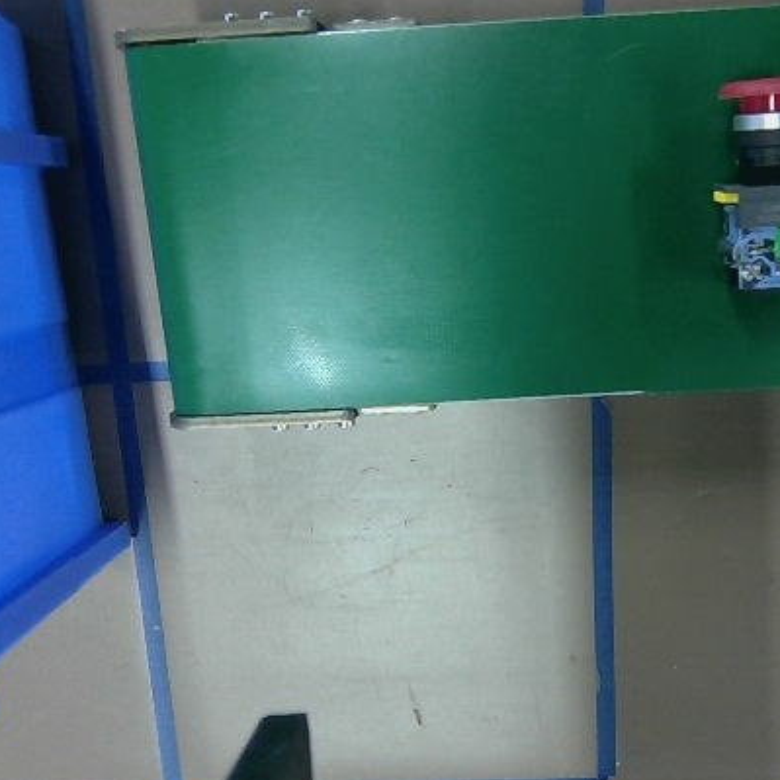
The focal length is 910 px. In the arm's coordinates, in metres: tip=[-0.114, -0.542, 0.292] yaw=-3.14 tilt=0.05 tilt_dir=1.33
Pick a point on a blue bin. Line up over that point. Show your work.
Blue bin: at (0, 530)
Spot straight below the gripper: (561, 423)
Gap right in the picture ~ -0.234 m
Gap up in the picture ~ -0.026 m
Picture right, in the arm's axes = (cos(yaw), sin(yaw)) = (cos(-3.14), sin(-3.14)) = (-1.000, -0.002)
Picture up, in the arm's axes = (-sin(yaw), cos(yaw)) = (0.002, -1.000)
Move = gap right * picture right + gap up * picture up = -0.234 * (-1.000, -0.002) + (-0.026) * (0.002, -1.000) = (0.234, 0.026) m
New position = tip + move = (-0.114, -0.542) + (0.234, 0.026) = (0.120, -0.516) m
Distance to move = sqrt(0.234**2 + 0.026**2) = 0.235 m
Lined up before the move (within 0.02 m)? 0.235 >= 0.02, so no
